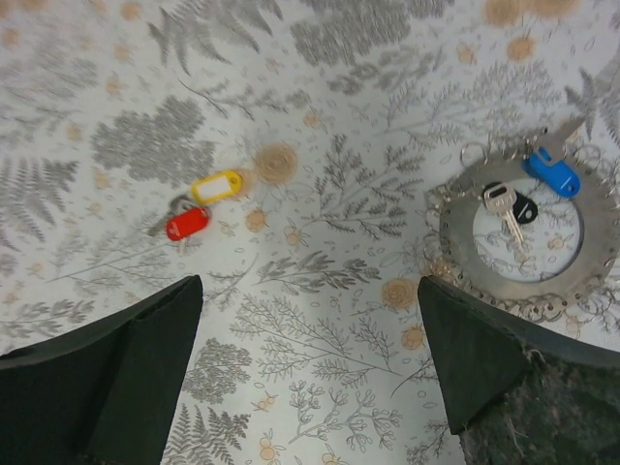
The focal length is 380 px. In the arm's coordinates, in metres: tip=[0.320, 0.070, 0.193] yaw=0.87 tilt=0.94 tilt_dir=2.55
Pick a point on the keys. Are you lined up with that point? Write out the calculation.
Keys: pixel (176, 204)
Going straight down, the gripper lands at: (347, 270)
Error right in the image ≈ -0.161 m
Error up in the image ≈ 0.063 m
Image right, in the arm's axes = (cos(yaw), sin(yaw)) = (cos(0.87), sin(0.87)) = (0.645, 0.764)
Image up, in the arm's axes = (-sin(yaw), cos(yaw)) = (-0.764, 0.645)
Move = error right × image right + error up × image up = -0.161 × (0.645, 0.764) + 0.063 × (-0.764, 0.645) = (-0.152, -0.082) m
Target = tip + move = (0.320, 0.070) + (-0.152, -0.082) = (0.168, -0.012) m
Length of the move = √((-0.152)² + (-0.082)²) = 0.173 m
Lined up (within 0.02 m)? 0.173 ≥ 0.02, so no
